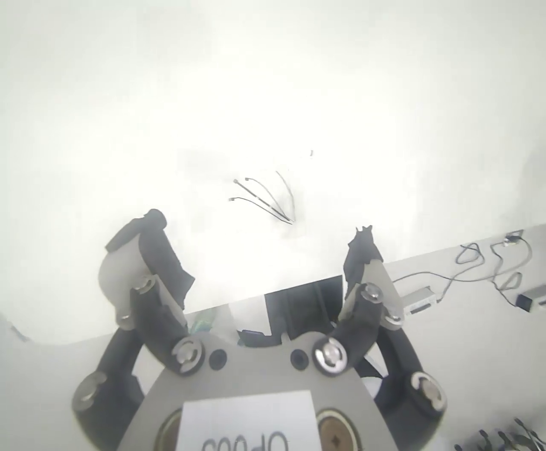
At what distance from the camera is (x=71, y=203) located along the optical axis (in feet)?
0.78

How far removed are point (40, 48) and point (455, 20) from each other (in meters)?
0.45

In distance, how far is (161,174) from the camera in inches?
9.44

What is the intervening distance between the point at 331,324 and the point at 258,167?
0.74 metres

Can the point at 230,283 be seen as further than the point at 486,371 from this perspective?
No

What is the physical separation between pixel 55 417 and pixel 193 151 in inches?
88.18

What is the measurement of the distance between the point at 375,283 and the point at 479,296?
2.10 m

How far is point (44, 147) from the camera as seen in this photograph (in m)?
0.21

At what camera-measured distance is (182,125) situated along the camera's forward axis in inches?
8.84

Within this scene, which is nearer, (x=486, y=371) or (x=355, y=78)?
(x=355, y=78)

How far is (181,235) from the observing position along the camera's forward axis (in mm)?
270

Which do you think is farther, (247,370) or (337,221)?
(337,221)

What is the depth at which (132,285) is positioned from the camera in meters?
0.08

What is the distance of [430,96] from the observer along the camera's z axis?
0.25 m

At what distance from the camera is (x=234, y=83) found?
0.712 feet

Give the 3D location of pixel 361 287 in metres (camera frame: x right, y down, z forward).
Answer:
(0.043, 0.028, 0.084)

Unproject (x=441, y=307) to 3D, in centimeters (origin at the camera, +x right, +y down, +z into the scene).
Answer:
(131.2, 61.0, 139.6)
